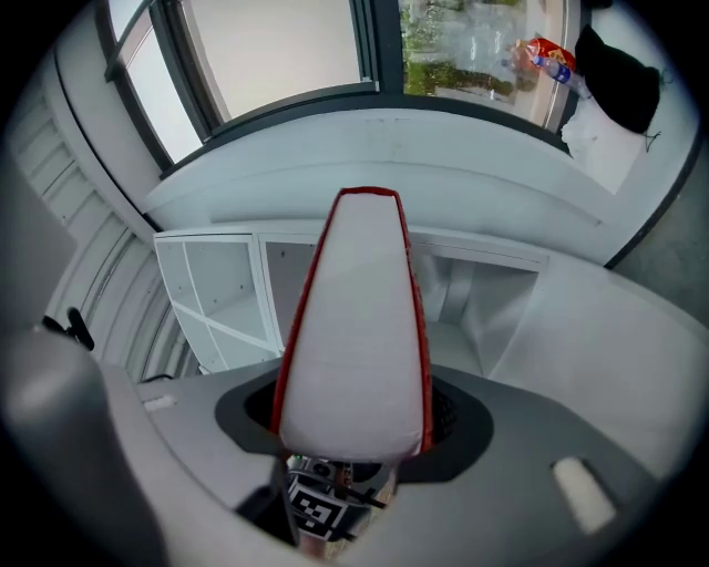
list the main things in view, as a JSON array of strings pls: ["white object with red edges", "white shelf unit", "window", "black soft item", "red packet", "plastic bottle", "white ribbed surface", "black and white square marker"]
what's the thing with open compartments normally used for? It's used for storing and organising things.
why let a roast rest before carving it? Resting lets the juices settle back into the meat so fewer run out when it's cut.
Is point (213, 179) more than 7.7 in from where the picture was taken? Yes.
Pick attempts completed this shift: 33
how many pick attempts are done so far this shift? 33 pick attempts
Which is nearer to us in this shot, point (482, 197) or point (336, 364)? Point (336, 364).
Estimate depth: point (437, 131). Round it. 10 in.
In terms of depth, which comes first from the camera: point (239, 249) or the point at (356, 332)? The point at (356, 332).
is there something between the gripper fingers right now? Yes, there is.
